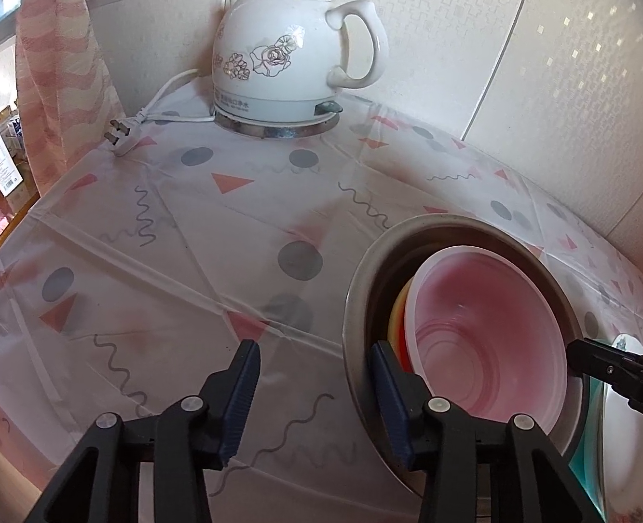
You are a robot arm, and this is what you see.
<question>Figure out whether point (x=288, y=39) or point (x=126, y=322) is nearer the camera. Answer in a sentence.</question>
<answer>The closer one is point (x=126, y=322).</answer>
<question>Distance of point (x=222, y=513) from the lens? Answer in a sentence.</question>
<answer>The camera is 10 centimetres from point (x=222, y=513).</answer>
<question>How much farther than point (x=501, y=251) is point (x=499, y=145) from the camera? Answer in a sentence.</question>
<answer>Point (x=499, y=145) is 20 centimetres farther back.</answer>
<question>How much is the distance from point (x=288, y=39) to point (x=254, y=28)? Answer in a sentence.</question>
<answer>I get 3 centimetres.</answer>
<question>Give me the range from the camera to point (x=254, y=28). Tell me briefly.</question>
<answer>20 centimetres.</answer>
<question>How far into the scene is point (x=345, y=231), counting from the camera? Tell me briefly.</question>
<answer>Roughly 22 centimetres.</answer>
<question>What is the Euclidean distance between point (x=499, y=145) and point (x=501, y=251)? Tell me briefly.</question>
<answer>Around 30 centimetres.</answer>
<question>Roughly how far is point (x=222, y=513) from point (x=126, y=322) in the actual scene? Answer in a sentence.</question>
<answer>I'd say 12 centimetres.</answer>
